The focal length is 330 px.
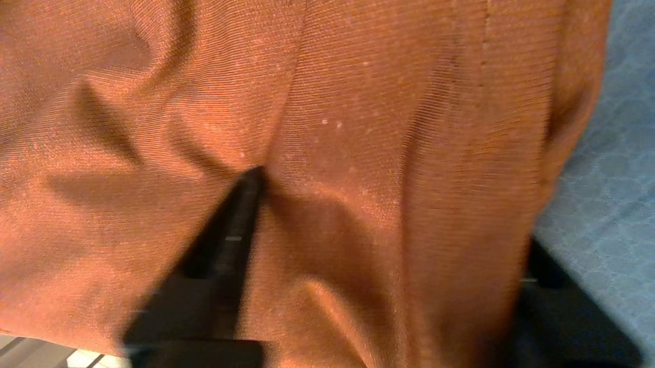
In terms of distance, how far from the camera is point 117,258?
12.3cm

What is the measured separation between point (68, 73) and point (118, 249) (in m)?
0.064

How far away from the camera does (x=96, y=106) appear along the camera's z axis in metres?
0.111

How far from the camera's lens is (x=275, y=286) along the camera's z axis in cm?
10.9

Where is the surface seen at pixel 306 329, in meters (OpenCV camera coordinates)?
(-0.007, 0.048, 0.109)

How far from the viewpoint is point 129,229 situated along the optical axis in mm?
119

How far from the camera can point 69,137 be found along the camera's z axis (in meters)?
0.112

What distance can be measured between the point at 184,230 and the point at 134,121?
0.041 metres

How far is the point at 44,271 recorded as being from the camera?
13.0 cm

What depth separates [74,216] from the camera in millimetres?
120

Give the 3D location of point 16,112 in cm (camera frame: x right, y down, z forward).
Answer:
(-11.2, -2.6, 11.7)

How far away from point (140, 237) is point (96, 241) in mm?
19

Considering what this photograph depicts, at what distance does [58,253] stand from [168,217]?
51 mm

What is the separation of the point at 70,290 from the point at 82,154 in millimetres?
57

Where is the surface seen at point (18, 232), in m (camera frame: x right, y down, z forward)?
(-0.121, 0.018, 0.127)

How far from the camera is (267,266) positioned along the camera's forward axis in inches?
4.29

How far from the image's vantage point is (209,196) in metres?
0.113

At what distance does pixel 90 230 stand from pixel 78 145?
0.032 metres
